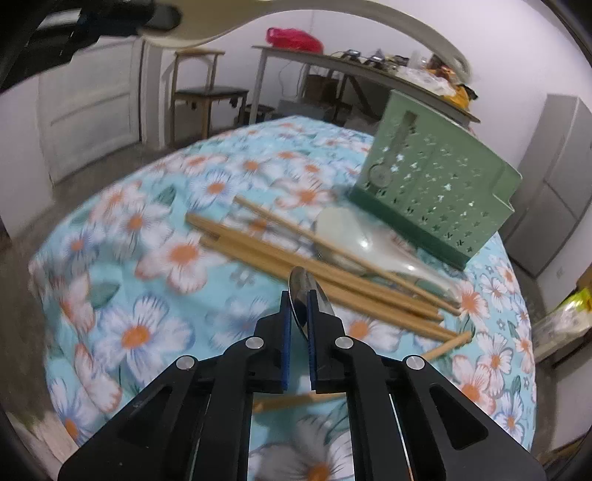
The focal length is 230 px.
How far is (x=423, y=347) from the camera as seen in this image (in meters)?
0.14

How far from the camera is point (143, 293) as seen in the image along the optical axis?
0.12 meters

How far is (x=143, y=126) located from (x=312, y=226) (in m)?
1.73

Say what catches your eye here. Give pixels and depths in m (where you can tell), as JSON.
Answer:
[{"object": "white plastic spoon", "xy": [355, 241], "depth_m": 0.202}, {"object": "blue floral cloth", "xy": [155, 258], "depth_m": 0.141}, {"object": "green perforated utensil basket", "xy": [436, 185], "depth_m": 0.195}, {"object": "loose chopstick", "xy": [444, 342], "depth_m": 0.149}, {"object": "metal spoon", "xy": [304, 296]}]

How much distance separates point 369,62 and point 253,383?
155.1cm

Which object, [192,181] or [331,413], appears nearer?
[331,413]

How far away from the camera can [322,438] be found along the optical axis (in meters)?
0.09

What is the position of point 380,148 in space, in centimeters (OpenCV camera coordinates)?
(7.9, -9.6, 20.9)

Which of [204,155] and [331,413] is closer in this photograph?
[331,413]

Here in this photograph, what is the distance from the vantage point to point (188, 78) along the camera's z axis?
1076 millimetres

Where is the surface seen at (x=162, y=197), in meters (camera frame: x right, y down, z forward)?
(-0.133, -0.044, 0.183)

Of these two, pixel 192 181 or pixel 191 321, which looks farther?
pixel 192 181

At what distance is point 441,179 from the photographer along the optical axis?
0.19 meters

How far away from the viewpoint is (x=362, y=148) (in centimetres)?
37.5

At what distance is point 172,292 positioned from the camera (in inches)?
5.07

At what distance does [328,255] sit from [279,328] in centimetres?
10.1

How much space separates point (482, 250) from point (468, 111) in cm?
201.9

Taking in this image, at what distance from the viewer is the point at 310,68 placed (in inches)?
55.87
